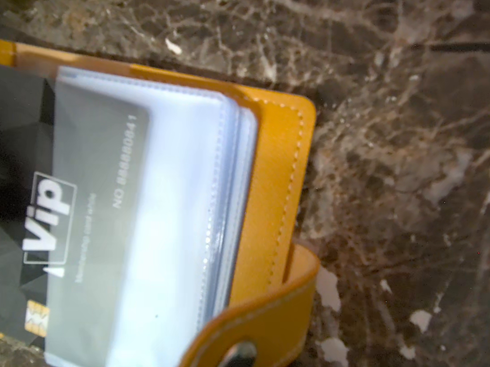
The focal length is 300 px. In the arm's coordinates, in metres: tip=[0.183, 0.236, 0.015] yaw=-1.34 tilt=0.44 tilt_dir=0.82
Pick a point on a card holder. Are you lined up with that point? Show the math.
Card holder: at (277, 153)
Going straight down, the gripper lands at: (263, 332)
Gap right in the image ≈ 0.006 m
Gap up in the image ≈ 0.056 m
Image right, in the arm's axes = (cos(yaw), sin(yaw)) = (cos(-1.34), sin(-1.34)) = (0.229, -0.973)
Image up, in the arm's axes = (-sin(yaw), cos(yaw)) = (0.973, 0.229)
Move = gap right × image right + gap up × image up = 0.006 × (0.229, -0.973) + 0.056 × (0.973, 0.229) = (0.056, 0.007) m
Goal = tip + move = (0.183, 0.236) + (0.056, 0.007) = (0.239, 0.243) m
Distance to move = √(0.056² + 0.007²) = 0.056 m
Lined up (within 0.02 m)? 0.056 ≥ 0.02, so no
